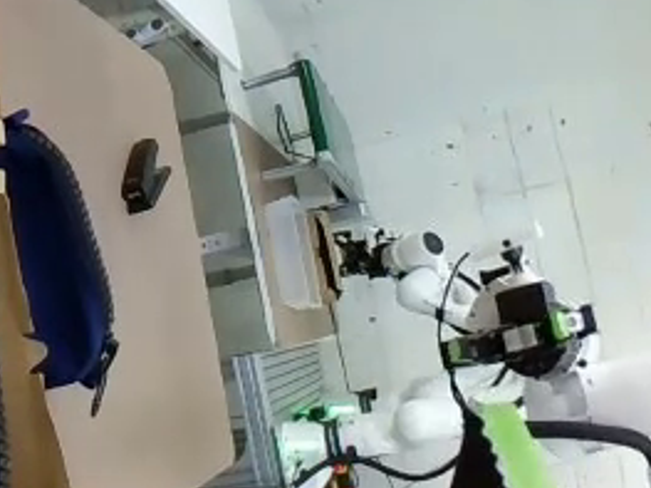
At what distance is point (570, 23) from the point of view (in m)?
3.376

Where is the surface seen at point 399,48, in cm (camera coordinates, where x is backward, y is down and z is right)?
(-346.1, -75.6, 30.3)

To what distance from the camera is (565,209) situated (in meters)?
3.321

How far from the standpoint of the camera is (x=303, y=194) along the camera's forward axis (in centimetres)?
258.0

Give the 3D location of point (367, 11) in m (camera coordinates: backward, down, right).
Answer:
(-3.491, -0.915, 0.183)

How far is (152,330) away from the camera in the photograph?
101.1 centimetres

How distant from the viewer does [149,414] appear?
0.960 metres

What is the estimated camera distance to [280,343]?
2.218 meters

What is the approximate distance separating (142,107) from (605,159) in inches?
100.18

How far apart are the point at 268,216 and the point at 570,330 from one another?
147.3 cm

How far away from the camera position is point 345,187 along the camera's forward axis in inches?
114.07

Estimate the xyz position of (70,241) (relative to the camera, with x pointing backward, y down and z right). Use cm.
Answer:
(-68.5, -0.1, -19.9)

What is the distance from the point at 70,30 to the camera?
0.943m

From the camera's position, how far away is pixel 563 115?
3.351 m
